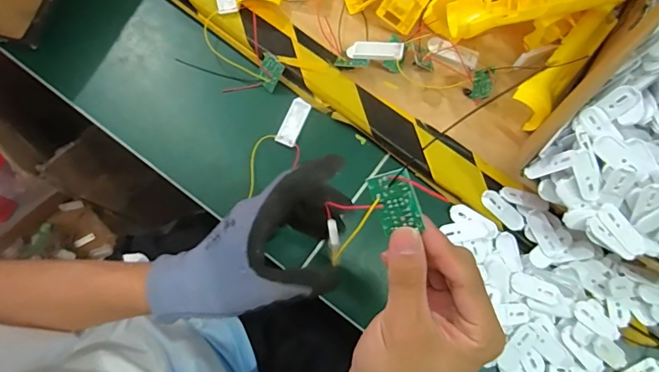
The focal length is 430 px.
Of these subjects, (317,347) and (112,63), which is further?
(317,347)

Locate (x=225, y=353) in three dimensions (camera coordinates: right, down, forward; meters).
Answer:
(-0.113, 0.182, 0.467)

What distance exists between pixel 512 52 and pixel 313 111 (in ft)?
0.762

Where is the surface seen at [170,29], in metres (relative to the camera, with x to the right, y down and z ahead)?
(-0.175, -0.173, 0.475)

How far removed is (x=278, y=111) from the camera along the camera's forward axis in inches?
17.94

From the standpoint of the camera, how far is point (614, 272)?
42.1 centimetres

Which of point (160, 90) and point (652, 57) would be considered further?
point (160, 90)

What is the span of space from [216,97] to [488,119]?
0.977 feet

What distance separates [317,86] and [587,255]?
32.1 centimetres

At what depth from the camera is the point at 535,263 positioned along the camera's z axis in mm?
425

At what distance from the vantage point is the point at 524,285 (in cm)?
42.3

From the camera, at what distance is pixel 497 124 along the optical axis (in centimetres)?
46.8

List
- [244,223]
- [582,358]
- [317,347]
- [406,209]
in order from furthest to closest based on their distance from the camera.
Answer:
[317,347] > [582,358] > [244,223] > [406,209]

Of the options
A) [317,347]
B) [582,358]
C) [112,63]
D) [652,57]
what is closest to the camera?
[652,57]

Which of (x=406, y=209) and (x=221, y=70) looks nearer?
(x=406, y=209)

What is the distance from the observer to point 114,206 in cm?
86.9

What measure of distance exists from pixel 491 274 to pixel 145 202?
29.01 inches

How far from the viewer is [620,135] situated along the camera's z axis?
362mm

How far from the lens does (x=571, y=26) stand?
45.2 centimetres

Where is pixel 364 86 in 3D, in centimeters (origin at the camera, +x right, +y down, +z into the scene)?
(3.8, -10.6, 46.1)

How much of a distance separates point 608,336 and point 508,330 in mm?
95

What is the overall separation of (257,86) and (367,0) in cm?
14.9

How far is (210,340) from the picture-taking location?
1.551 ft
